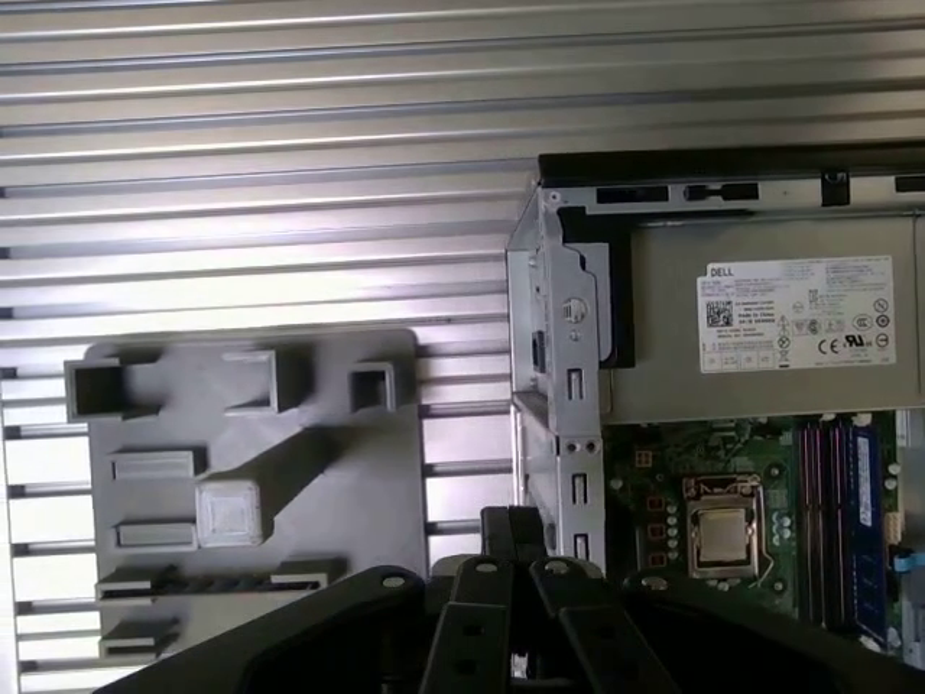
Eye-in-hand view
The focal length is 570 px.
What's the grasp width for the white printed label, in m? 0.043
What's the real length of the white printed label, longest dimension, in m? 0.077
Find which of the white printed label and the square silver processor lies farther from the camera. square silver processor
